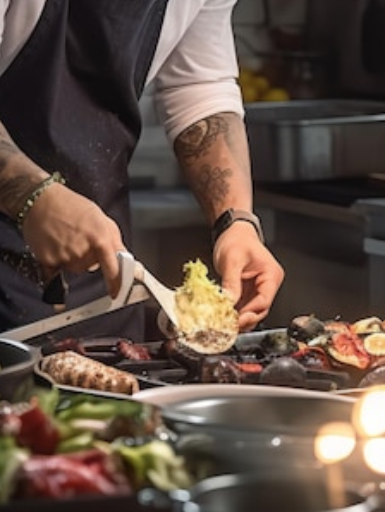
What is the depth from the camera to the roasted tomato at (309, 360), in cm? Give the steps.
Edge pixels: (292, 358), (329, 360)
Real size parallel to the image plane ≈ 5.6 cm
Apparent size = √((329 - 292)² + (360 - 358)²) = 37 px
Focal length ≈ 1770 px
Distance = focal length · real size / apparent size = 1770 · 5.6 / 37 = 267.9 cm
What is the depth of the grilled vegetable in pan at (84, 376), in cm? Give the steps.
Edge pixels: (40, 363), (138, 383)
Real size parallel to the image plane ≈ 13.5 cm
Apparent size = √((138 - 40)² + (383 - 363)²) = 100 px
Distance = focal length · real size / apparent size = 1770 · 13.5 / 100 = 238.9 cm
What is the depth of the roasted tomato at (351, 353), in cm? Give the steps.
Edge pixels: (327, 355), (369, 355)
Real size parallel to the image plane ≈ 6.3 cm
Apparent size = 369 - 327 = 42 px
Distance = focal length · real size / apparent size = 1770 · 6.3 / 42 = 265.5 cm
